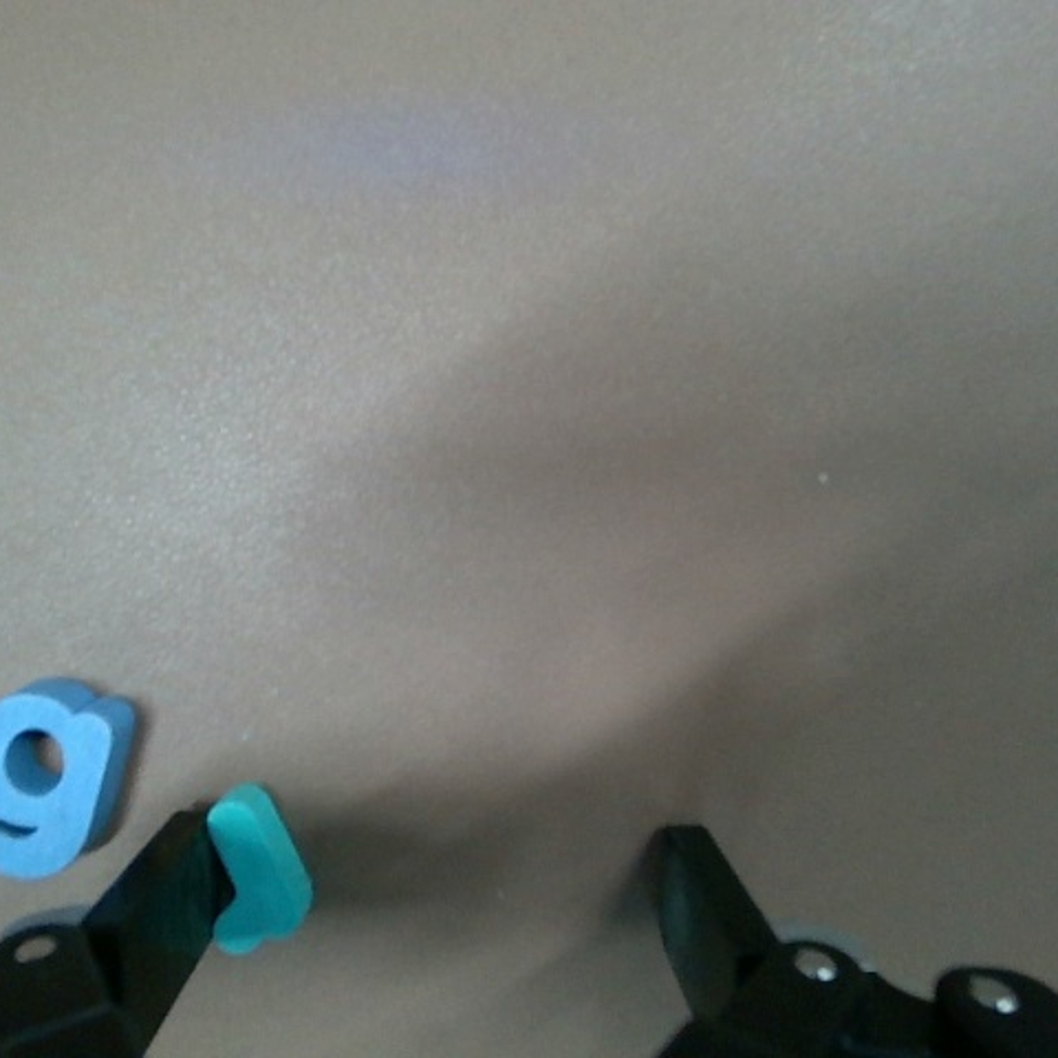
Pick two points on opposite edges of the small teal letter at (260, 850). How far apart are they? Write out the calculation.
Actual span: about 2.6 cm
Opposite edges: (258, 785), (264, 941)
Span in the image = sqrt((264 - 258)^2 + (941 - 785)^2) = 156 px
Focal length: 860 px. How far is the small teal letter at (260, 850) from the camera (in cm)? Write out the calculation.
Depth = focal length * actual span / span in the image = 860 * 2.6 / 156 = 14.3 cm
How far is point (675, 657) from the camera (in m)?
0.141
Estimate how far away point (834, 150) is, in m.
0.133
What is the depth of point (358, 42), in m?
0.135
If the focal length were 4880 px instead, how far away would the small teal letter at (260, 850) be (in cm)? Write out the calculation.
Depth = focal length * actual span / span in the image = 4880 * 2.6 / 156 = 81.3 cm
